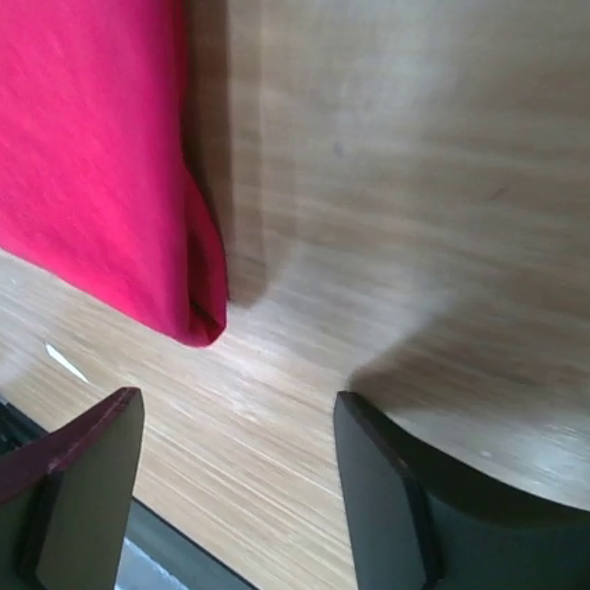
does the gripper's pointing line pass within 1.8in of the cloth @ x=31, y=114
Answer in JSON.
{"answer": false}
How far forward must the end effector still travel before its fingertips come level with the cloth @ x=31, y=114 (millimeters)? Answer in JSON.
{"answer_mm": 46}
